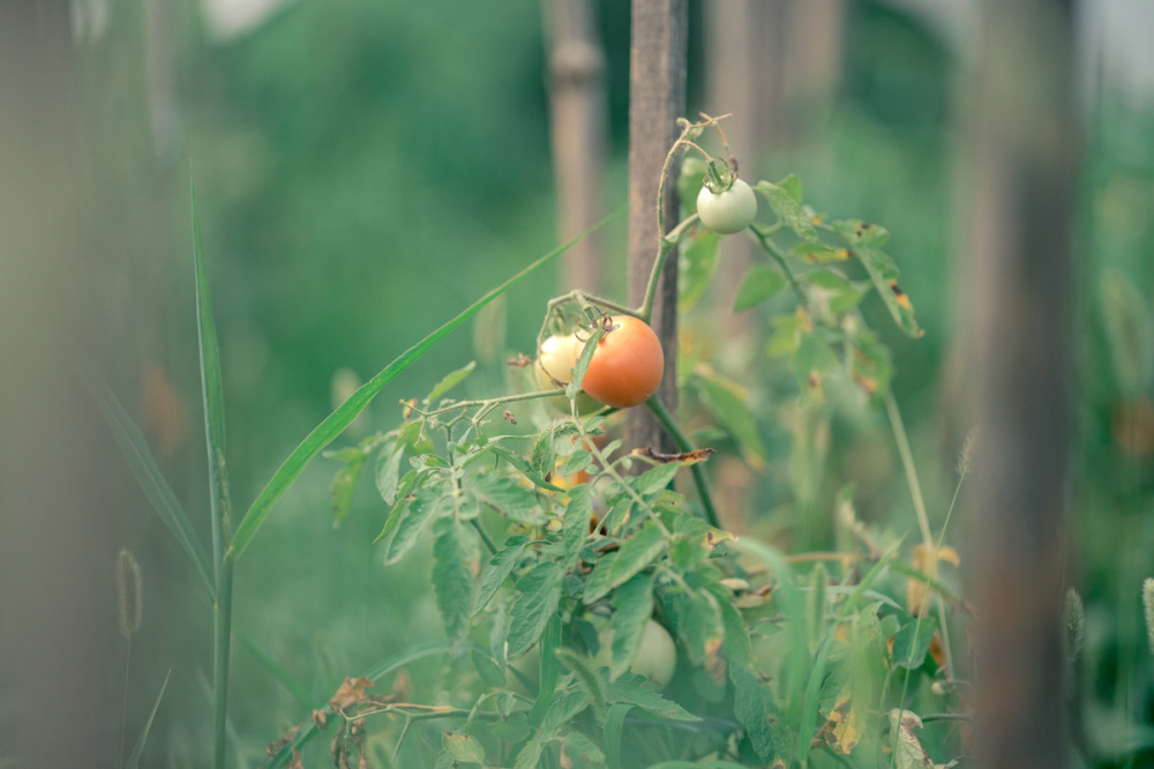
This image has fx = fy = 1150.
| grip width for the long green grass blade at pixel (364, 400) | 0.9 cm. |
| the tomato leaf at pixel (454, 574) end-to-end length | 6.2 cm. |
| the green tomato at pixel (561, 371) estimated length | 4.7 cm. |
